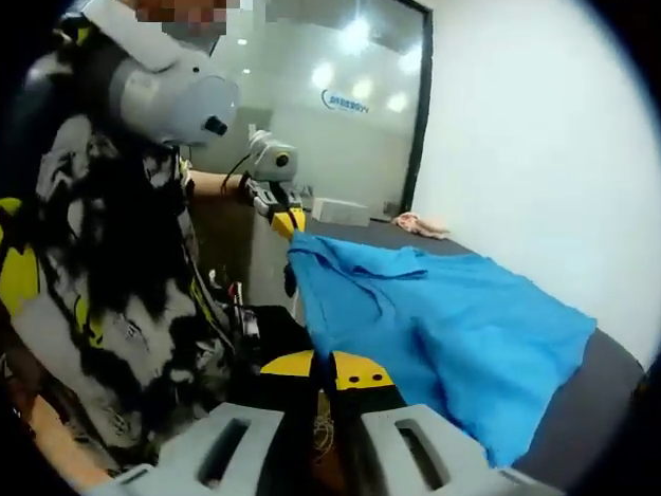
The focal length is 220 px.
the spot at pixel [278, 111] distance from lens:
86.4 centimeters
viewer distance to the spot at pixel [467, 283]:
36.4 centimeters
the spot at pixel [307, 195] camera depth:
105.4 centimeters
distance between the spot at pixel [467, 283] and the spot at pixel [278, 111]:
98.6 centimeters
